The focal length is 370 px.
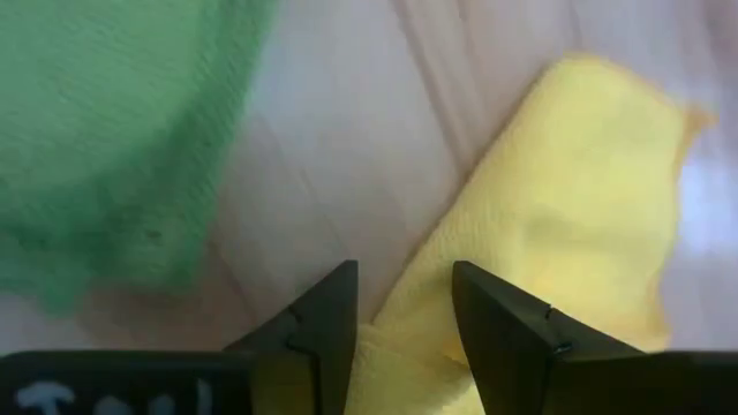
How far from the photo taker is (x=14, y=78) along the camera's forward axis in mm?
77

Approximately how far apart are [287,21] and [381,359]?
99mm

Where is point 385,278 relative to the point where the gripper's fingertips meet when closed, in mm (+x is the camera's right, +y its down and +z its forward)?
(-6, 3, 8)

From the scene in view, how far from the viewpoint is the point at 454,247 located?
0.394ft

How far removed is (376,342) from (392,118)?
6.8cm

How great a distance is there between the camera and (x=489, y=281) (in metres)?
0.088

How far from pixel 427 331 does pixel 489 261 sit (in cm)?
3.1

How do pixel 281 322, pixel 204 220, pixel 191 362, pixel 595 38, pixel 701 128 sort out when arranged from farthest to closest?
pixel 701 128, pixel 595 38, pixel 204 220, pixel 281 322, pixel 191 362

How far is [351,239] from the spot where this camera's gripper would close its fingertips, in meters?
0.019

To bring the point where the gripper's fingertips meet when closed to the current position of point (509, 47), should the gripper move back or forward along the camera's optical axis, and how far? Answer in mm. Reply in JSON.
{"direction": "forward", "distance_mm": 19}

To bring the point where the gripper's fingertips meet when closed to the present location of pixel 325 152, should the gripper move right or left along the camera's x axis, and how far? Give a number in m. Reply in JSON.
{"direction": "left", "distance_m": 0.023}

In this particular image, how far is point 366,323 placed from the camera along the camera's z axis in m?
0.115

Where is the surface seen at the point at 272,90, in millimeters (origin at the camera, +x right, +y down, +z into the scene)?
(-26, -32, 99)

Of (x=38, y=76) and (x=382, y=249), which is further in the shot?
(x=382, y=249)

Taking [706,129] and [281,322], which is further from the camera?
[706,129]

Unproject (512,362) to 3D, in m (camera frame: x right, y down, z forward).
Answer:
(0.027, 0.029, 0.070)

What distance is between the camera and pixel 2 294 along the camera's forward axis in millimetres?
82

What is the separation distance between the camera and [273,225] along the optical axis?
4.02 inches

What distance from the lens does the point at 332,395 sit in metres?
0.070

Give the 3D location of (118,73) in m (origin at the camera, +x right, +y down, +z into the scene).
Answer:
(-0.057, -0.031, 0.084)

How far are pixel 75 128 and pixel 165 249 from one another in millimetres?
33

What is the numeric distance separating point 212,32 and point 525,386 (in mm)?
103

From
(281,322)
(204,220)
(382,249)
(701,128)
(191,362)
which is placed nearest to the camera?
(191,362)

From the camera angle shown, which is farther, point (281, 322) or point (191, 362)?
point (281, 322)

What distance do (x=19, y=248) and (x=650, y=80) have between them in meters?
0.222

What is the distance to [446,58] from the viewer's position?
4.70 inches

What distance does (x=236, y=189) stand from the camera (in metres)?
0.098
